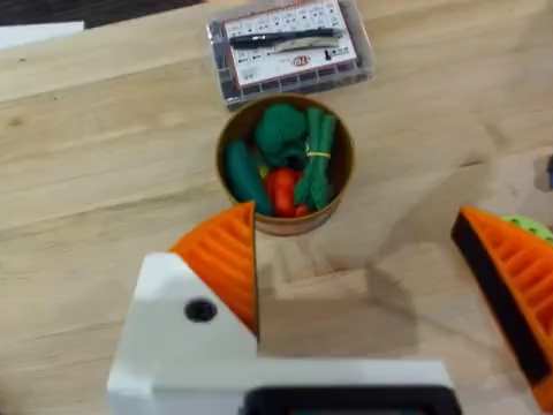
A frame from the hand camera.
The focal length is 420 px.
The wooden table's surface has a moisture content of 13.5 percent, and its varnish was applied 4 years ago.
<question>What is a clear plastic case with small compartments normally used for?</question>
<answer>Storing and sorting small parts</answer>
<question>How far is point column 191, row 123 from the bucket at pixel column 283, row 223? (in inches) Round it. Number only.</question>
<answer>8</answer>
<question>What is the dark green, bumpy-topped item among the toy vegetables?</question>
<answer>It looks like a toy broccoli.</answer>
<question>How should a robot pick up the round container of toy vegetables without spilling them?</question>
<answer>Grip it by the rim or sides and keep it upright while lifting slowly.</answer>
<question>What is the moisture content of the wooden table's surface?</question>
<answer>13.5 percent</answer>
